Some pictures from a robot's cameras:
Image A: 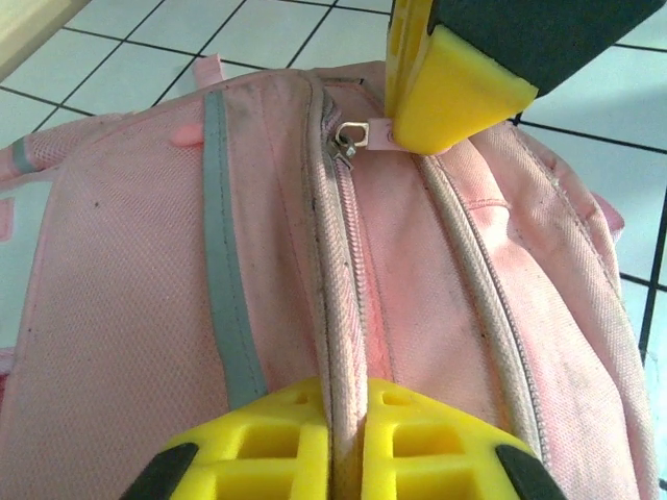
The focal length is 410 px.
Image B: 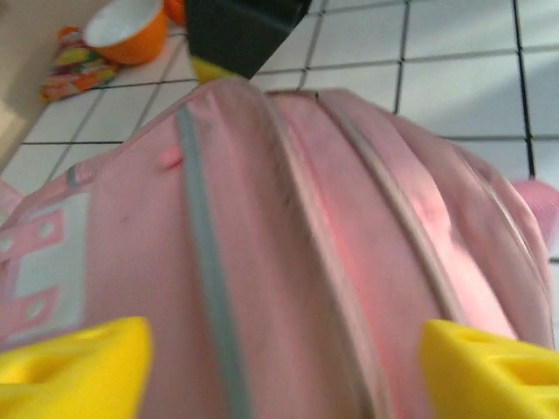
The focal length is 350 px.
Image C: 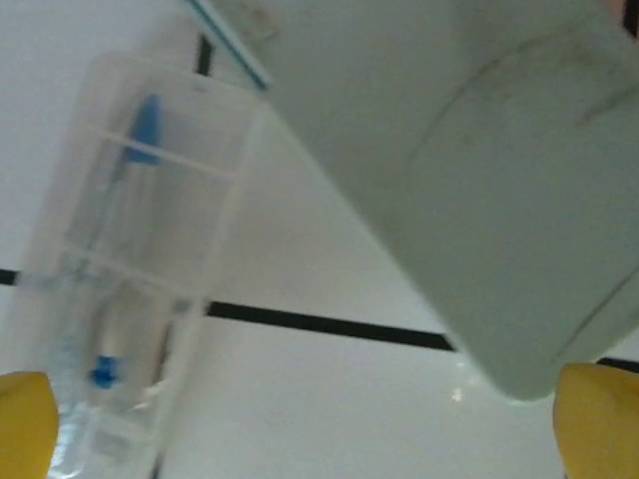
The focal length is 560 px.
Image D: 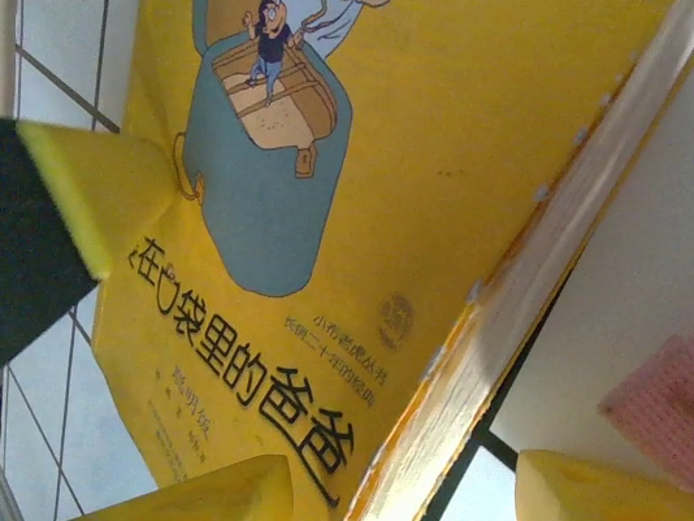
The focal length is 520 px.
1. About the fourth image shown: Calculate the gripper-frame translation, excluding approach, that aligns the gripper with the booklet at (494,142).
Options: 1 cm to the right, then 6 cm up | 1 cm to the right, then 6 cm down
1 cm to the right, then 6 cm up
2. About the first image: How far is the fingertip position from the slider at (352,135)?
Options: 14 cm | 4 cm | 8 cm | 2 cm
8 cm
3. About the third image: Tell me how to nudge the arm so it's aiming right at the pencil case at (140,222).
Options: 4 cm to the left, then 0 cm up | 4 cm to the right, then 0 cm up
4 cm to the left, then 0 cm up
